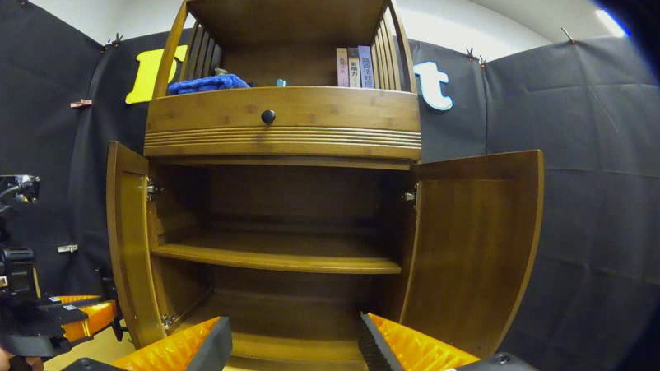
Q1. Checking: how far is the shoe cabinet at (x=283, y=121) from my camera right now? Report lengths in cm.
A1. Somewhere near 45.8 centimeters.

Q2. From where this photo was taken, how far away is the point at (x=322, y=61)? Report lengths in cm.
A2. Its depth is about 84.5 centimeters.

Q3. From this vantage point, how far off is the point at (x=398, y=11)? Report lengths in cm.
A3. It's roughly 49.8 centimeters from the lens.

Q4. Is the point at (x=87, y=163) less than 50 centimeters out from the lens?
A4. no

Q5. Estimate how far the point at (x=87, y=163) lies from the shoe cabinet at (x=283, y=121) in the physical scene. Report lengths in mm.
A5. It comes to 878 millimeters.

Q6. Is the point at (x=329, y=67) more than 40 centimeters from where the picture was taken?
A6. yes

